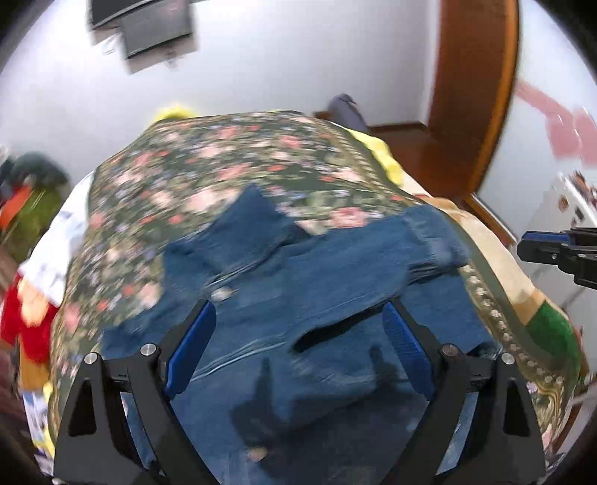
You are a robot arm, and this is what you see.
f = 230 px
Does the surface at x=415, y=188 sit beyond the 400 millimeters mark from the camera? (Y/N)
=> Y
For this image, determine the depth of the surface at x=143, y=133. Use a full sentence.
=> The surface at x=143, y=133 has a depth from the camera of 555 millimeters.
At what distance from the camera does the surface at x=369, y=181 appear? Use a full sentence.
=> The distance between the camera and the surface at x=369, y=181 comes out to 419 millimeters.
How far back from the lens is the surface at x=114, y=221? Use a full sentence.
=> Relative to the camera, the surface at x=114, y=221 sits at a depth of 397 millimeters.
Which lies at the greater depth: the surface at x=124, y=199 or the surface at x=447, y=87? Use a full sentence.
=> When the surface at x=124, y=199 and the surface at x=447, y=87 are compared by camera distance, the farther is the surface at x=447, y=87.
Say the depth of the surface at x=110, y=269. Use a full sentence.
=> The estimated depth of the surface at x=110, y=269 from the camera is 311 millimeters.
